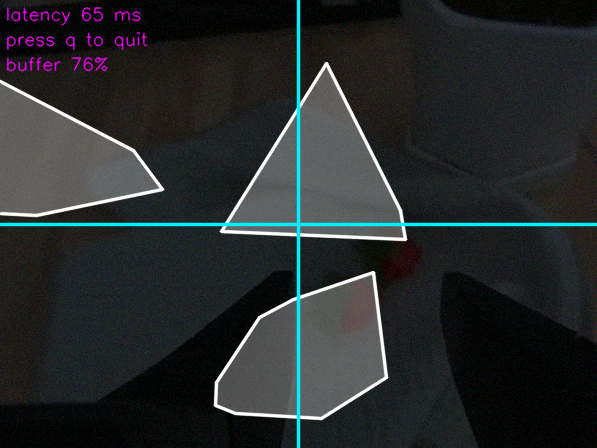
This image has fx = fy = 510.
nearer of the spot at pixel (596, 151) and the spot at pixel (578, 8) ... The spot at pixel (578, 8).
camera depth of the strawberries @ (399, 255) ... 30.5 centimetres.
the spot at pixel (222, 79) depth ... 48.6 centimetres.
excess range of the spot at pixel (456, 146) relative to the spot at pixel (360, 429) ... 8.0 centimetres.
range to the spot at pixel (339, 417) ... 26.3 centimetres.
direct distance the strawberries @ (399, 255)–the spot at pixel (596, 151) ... 19.3 centimetres.
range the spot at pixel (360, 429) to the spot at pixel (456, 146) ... 18.7 centimetres.
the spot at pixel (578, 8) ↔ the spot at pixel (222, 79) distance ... 31.3 centimetres.
